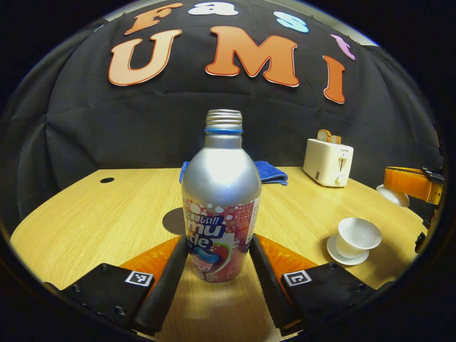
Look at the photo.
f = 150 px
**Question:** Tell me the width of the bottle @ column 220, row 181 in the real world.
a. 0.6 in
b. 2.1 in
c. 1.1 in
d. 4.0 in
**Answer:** b

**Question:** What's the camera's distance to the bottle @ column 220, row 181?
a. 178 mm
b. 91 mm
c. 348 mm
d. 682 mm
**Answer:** b

